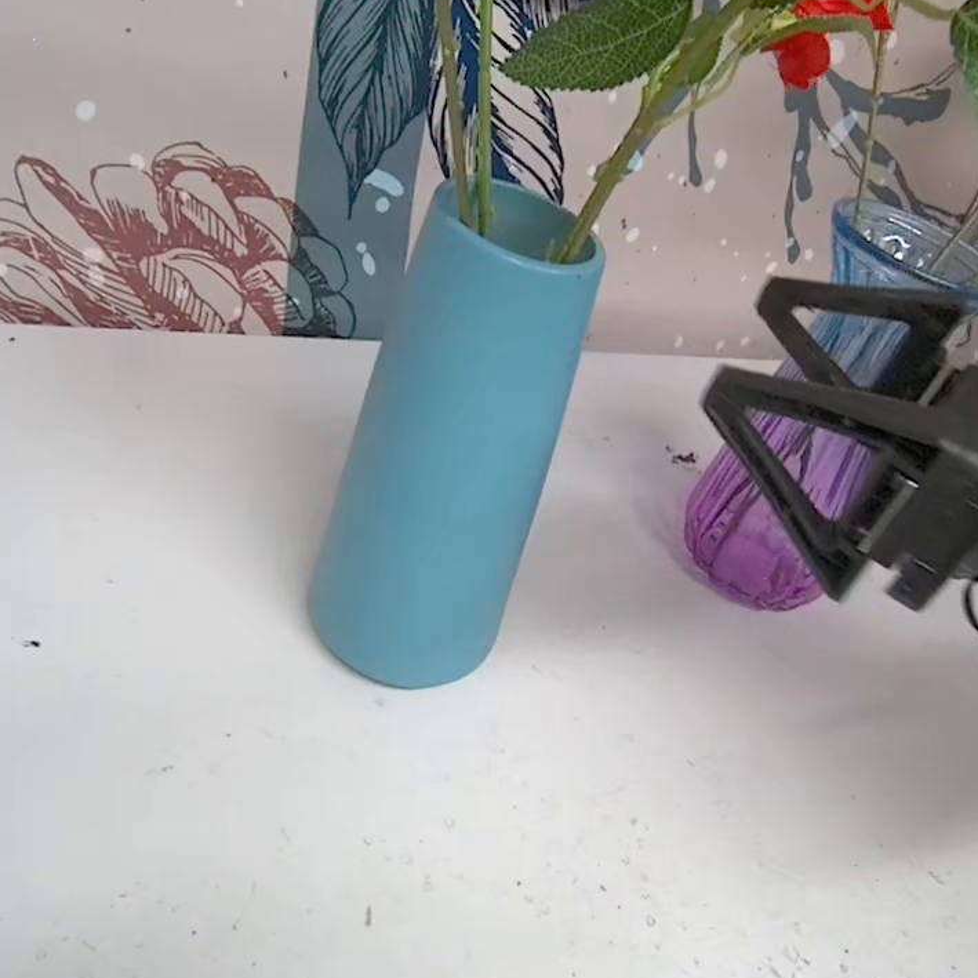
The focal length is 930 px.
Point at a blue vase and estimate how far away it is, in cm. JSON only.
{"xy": [472, 380], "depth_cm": 37.1}
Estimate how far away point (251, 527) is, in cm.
51.8
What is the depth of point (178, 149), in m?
0.58
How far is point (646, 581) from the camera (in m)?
0.59
